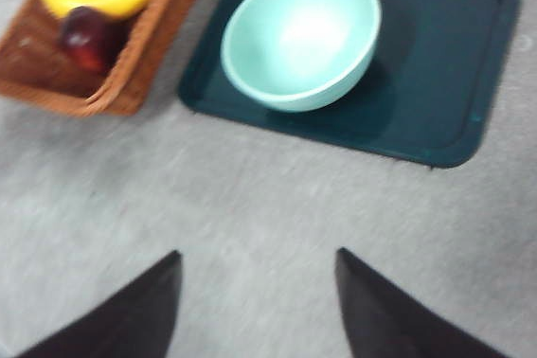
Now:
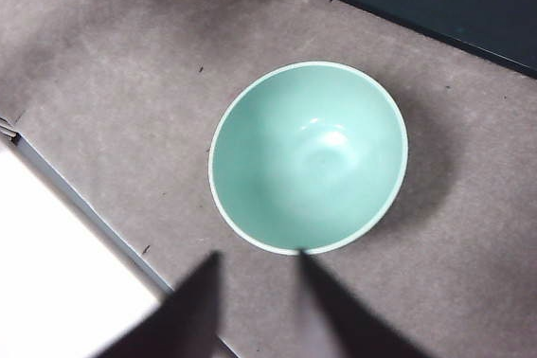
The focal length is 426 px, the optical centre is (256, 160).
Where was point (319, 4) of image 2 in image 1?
[185, 119]
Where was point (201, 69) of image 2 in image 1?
[93, 194]
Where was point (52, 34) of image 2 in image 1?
out of view
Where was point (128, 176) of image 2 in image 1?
[38, 311]
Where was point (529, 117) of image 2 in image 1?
[356, 181]
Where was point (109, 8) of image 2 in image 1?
[3, 154]
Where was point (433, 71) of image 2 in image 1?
[280, 158]
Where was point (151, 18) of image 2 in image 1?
[43, 156]
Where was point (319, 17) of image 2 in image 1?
[186, 129]
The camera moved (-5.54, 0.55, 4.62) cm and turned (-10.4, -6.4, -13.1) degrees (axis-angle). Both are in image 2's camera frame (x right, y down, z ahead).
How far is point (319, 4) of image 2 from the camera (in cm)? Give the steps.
Same point in image 1: (185, 119)
Lens distortion: small
With the camera's turn undone = (185, 119) rotated by (10.4, 6.4, 13.1) degrees = (252, 30)
Disparity in x = 252 − 319 = -67 px
Pixels from centre = 252 − 256 = -4 px
Depth = (focal length × move right − pixels from centre × move ahead) / disparity = (426 × (-5.54) − (-4) × 4.62) / (-67) = (-2360.04 − (-18.48)) / (-67) = -2341.56 / (-67) = 34.9 cm
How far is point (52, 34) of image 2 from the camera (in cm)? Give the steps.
Same point in image 1: out of view, so can't triangulate
Depth by eye ≈ 46.5 cm
